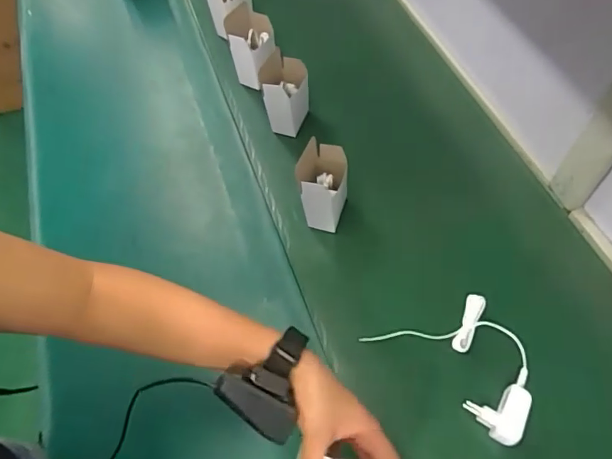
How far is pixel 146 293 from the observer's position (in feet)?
1.392

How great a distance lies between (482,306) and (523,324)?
5.98 inches

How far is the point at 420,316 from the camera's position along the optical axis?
2.527 ft

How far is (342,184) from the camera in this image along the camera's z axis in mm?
681

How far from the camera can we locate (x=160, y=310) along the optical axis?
42.7cm

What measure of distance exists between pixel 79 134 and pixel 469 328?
92.5 cm

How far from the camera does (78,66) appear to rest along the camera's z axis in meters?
1.030

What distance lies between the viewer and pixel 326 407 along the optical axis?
1.403ft

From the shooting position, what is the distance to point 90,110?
3.504ft

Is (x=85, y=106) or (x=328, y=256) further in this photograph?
(x=85, y=106)

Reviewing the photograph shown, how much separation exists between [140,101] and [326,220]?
559mm

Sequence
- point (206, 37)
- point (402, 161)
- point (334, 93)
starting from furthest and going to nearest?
point (334, 93)
point (402, 161)
point (206, 37)

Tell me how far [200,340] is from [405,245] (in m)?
0.403

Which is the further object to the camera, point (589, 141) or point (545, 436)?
point (545, 436)

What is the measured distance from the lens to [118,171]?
3.558 feet

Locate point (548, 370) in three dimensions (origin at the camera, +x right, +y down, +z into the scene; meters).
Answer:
(0.351, 0.202, 0.723)

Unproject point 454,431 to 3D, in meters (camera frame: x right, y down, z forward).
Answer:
(0.168, 0.226, 0.572)

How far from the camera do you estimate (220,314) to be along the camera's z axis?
439mm

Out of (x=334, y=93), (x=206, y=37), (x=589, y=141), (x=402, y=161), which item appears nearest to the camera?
(x=589, y=141)

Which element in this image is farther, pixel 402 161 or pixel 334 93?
pixel 334 93

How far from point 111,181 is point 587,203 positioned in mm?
936

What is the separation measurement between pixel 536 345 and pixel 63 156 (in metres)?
1.032

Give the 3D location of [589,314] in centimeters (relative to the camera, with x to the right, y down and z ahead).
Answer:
(39.8, 11.8, 69.4)
